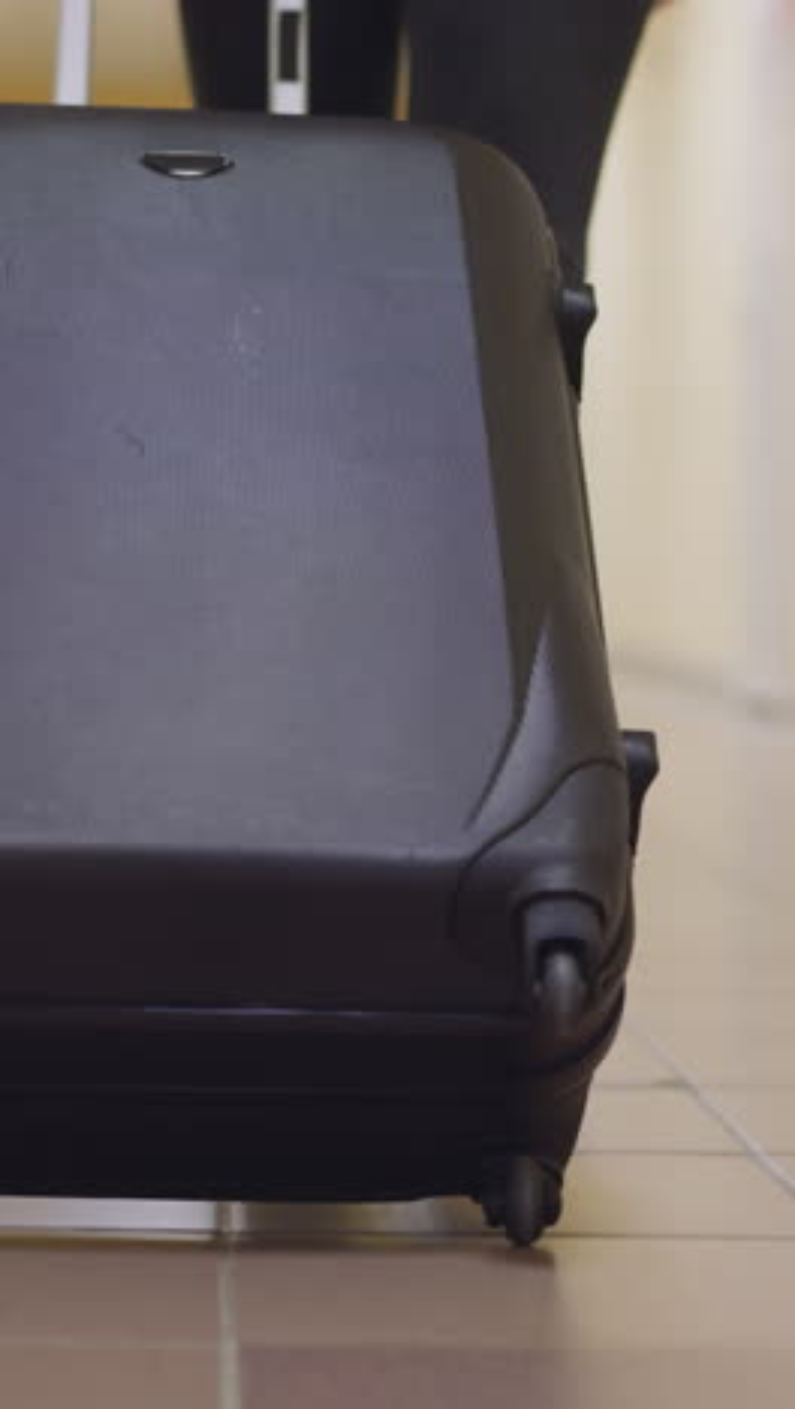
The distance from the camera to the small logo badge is 2.1 m.
